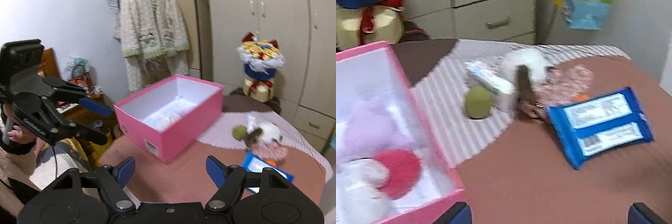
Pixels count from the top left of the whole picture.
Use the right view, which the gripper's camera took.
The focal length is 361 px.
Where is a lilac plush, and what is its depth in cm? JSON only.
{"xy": [368, 128], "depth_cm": 41.7}
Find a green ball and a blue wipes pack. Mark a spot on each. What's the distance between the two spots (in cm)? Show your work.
Green ball: at (478, 102), depth ~ 48.2 cm
Blue wipes pack: at (600, 125), depth ~ 46.2 cm
Gap across the image ~ 16.5 cm
Depth gap = 48.2 - 46.2 = 2.0 cm
Distance = sqrt(gap across the image**2 + depth gap**2) = sqrt(16.5**2 + 2.0**2) = 16.6 cm
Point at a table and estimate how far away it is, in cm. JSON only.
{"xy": [566, 213], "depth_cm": 39.0}
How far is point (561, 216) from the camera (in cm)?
38.7
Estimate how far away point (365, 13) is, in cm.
79.4
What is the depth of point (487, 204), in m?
0.393
